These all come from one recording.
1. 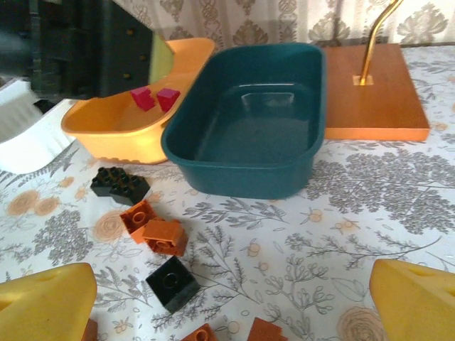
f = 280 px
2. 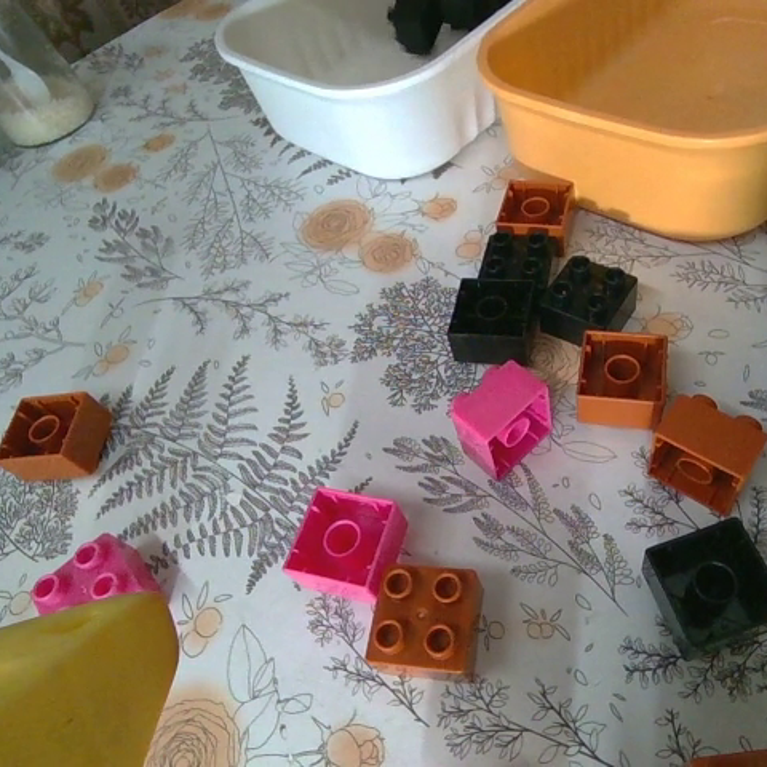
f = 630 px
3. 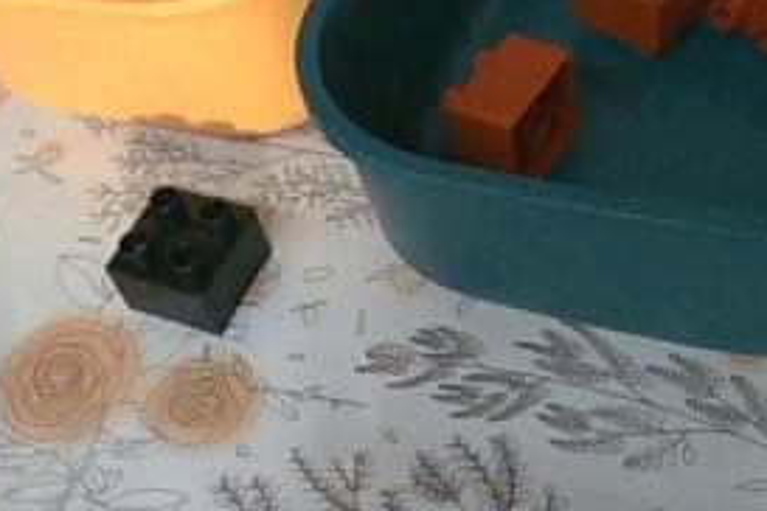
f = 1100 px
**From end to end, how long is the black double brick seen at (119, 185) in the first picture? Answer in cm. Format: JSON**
{"result_cm": 6.6}

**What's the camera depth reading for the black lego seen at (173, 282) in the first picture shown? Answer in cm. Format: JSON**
{"result_cm": 22.8}

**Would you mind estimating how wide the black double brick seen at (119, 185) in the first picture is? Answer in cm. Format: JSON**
{"result_cm": 3.6}

